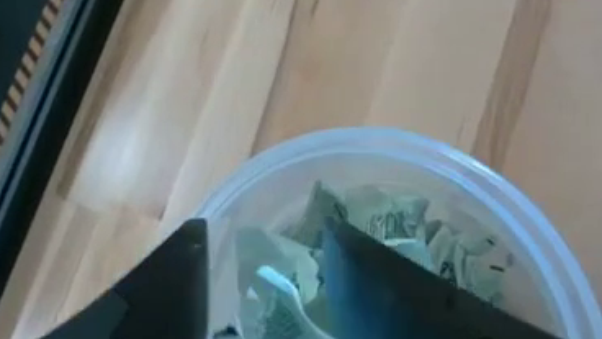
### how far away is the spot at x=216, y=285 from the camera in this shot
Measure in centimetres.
15 centimetres.

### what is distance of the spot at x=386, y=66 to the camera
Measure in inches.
9 inches.

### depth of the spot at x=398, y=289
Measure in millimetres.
78 millimetres.

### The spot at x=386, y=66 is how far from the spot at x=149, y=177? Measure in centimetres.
13 centimetres.

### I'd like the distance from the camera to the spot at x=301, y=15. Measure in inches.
10 inches.

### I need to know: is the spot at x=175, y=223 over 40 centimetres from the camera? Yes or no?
No.

